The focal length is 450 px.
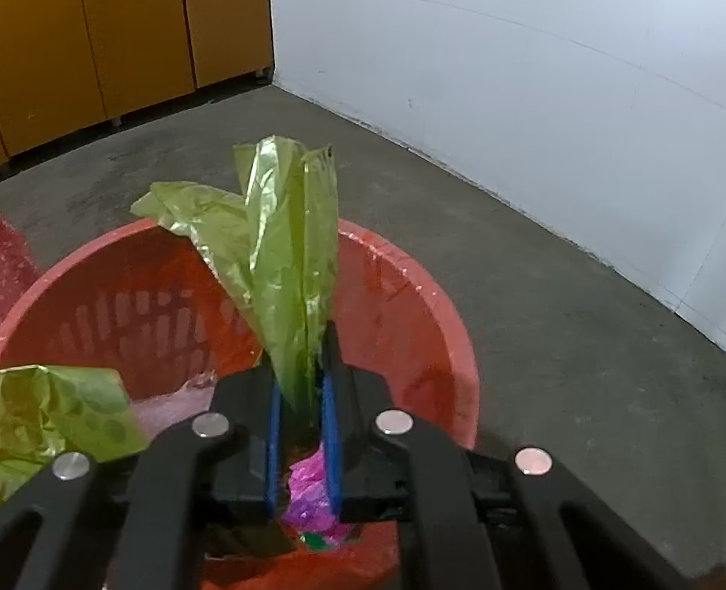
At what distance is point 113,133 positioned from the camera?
4.793ft

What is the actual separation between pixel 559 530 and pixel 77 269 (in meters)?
0.306

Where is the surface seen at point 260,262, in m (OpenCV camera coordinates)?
(-0.022, -0.007, 0.096)

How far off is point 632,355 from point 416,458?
0.961 metres

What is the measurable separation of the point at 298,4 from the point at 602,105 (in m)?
1.168

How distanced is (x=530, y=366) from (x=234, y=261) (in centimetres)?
82.6

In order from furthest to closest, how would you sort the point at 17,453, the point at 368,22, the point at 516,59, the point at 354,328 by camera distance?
the point at 368,22
the point at 516,59
the point at 354,328
the point at 17,453

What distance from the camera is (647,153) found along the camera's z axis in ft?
2.645

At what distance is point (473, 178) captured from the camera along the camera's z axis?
1.250 metres

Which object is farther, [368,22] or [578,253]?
[368,22]

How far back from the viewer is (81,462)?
61 millimetres

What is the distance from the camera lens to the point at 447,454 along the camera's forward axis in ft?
0.240

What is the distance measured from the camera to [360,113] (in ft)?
4.865

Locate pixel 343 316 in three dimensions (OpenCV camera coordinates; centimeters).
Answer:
(-1.4, 1.6, 33.3)

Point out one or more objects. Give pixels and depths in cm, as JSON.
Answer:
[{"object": "green plastic bag", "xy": [281, 254], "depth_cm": 9.6}, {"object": "basket", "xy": [406, 283], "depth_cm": 27.1}, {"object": "grey concrete floor", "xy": [561, 276], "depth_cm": 100.8}, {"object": "white wall", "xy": [561, 3], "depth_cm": 76.8}]

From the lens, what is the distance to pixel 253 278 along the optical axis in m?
0.097

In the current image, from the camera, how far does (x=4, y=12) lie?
884 mm

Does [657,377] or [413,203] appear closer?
[657,377]
